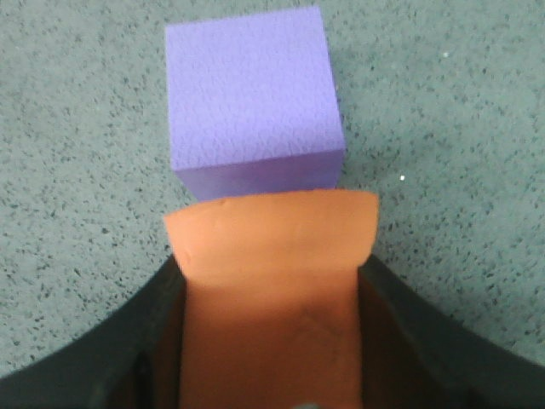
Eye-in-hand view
1. Point to an orange cube.
273,281
2. From this vantage point, how far off is the spot at pixel 141,180?
20.6 cm
3. Please tell me the depth of the spot at pixel 205,266 as seen from the camera.
10.3 cm
